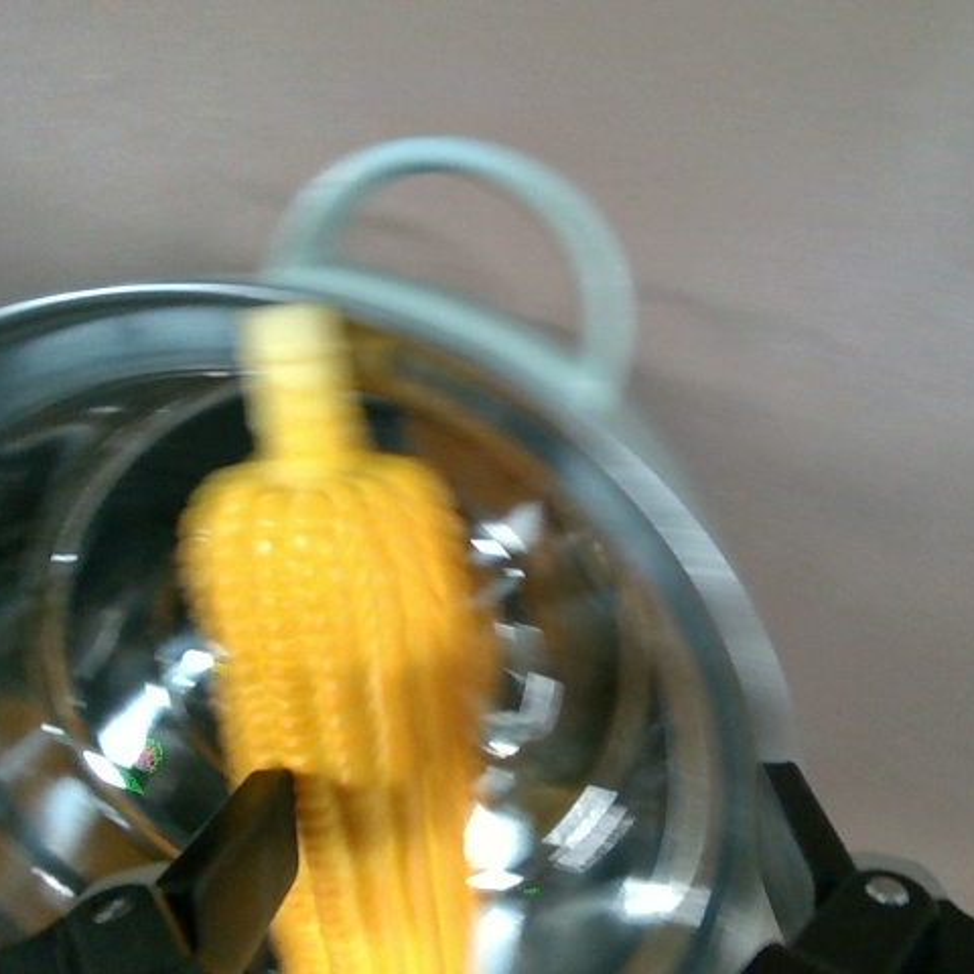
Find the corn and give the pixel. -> [345, 609]
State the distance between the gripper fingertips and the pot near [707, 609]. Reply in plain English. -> It's 0.051 m.
